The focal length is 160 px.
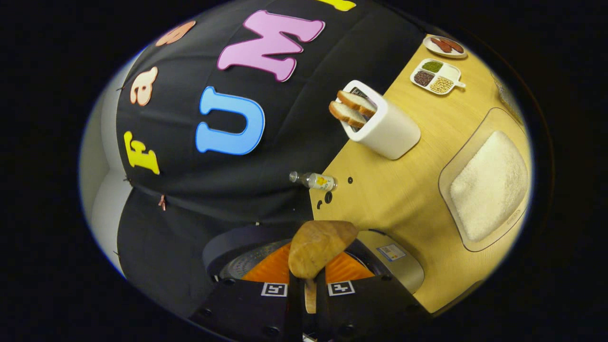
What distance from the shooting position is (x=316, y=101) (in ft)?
1.674

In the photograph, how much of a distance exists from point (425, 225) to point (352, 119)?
12.45 inches

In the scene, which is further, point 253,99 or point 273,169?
point 273,169

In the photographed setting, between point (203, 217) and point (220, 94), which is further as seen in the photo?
point (203, 217)

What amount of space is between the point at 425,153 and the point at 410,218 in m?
0.181

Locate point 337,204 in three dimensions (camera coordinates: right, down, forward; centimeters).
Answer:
(12.4, 13.4, 57.9)

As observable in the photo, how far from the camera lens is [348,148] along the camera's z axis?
1.877ft

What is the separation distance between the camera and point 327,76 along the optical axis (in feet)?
1.447

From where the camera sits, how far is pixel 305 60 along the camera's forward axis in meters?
0.388

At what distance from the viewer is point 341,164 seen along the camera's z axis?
60.6 centimetres

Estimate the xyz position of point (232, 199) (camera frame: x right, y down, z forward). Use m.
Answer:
(-0.419, 0.161, 0.789)

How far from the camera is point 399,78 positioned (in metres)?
0.354

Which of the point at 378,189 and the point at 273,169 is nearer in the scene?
the point at 378,189

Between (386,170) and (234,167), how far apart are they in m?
0.638

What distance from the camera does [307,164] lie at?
0.707 m

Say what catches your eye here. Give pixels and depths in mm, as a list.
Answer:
- holder [386,126]: 253 mm
- wooden spoon [317,247]: 87 mm

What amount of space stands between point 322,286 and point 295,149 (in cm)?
62.0

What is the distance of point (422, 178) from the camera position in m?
0.279
